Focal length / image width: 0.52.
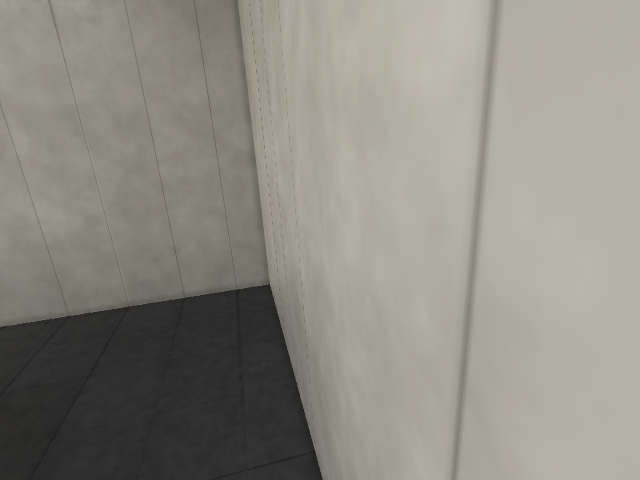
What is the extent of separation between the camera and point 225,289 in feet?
6.737

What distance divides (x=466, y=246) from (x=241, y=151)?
179.5 centimetres

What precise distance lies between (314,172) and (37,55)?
5.698 ft

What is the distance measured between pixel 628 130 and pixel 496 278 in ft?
0.284

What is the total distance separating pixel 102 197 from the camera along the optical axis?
1748mm

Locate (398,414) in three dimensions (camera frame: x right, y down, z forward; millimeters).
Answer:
(76, 169, 331)

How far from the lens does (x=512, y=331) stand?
0.556 feet

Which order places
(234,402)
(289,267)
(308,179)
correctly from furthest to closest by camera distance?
(234,402) → (289,267) → (308,179)

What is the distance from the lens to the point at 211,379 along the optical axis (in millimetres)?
1323

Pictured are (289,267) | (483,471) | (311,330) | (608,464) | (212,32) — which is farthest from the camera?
(212,32)

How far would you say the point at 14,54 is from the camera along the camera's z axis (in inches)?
59.05

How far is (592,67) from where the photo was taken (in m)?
0.117

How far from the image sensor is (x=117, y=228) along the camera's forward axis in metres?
1.808

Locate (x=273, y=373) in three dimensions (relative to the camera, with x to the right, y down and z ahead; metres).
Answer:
(-0.181, 0.521, 1.335)

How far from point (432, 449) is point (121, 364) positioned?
1537 mm

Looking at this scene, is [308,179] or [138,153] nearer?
[308,179]

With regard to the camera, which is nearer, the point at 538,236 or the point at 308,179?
the point at 538,236

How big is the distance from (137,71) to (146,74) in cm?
3.9

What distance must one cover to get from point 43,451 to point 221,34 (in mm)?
1804

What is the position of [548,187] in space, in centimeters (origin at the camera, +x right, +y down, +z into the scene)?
(9.3, -2.1, 13.9)

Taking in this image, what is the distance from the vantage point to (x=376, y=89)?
0.284 meters

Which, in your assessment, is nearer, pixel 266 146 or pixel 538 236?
pixel 538 236

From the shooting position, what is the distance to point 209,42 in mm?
1666
